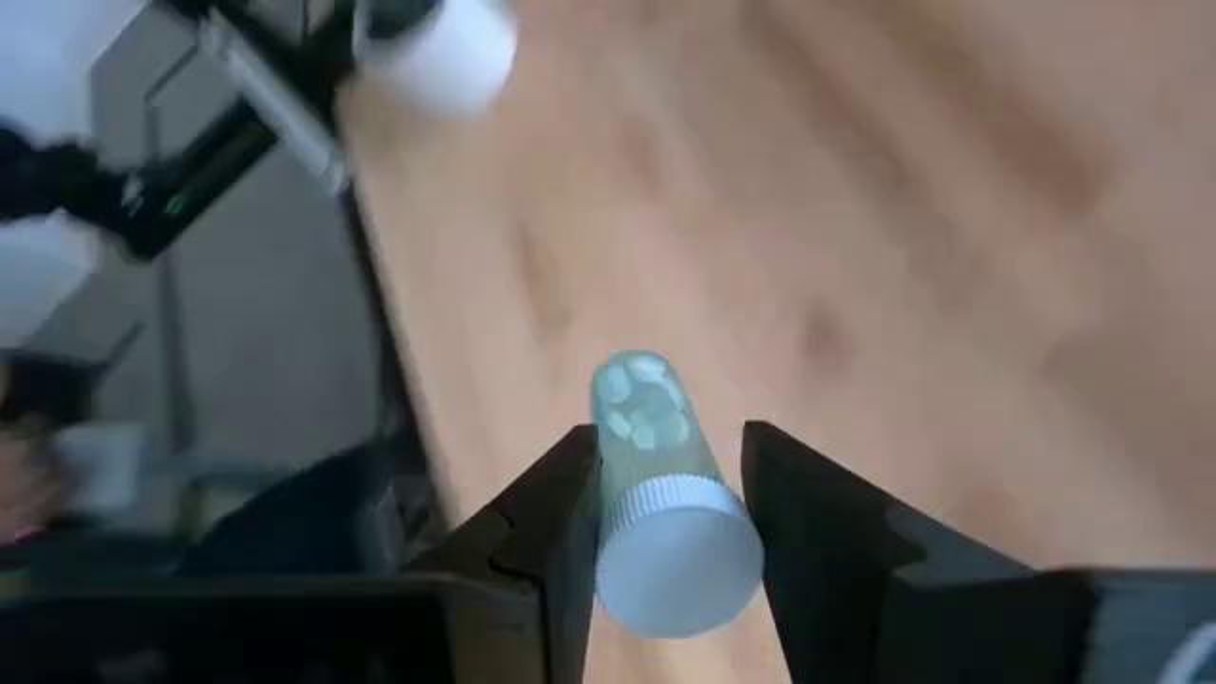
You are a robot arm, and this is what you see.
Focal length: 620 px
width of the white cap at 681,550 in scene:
0.9 in
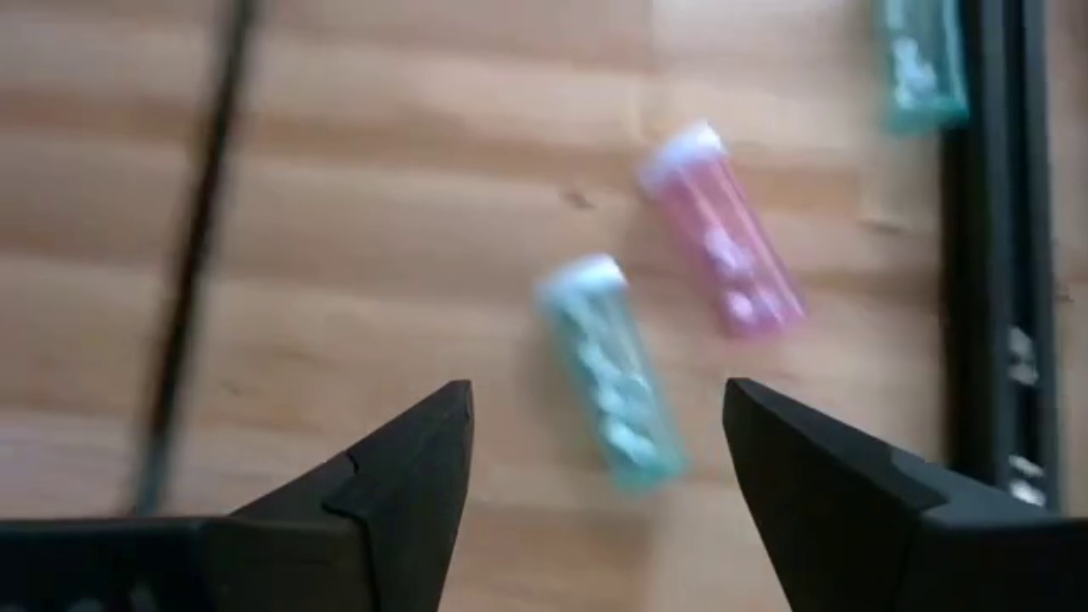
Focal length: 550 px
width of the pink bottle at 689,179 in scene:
1.0 in
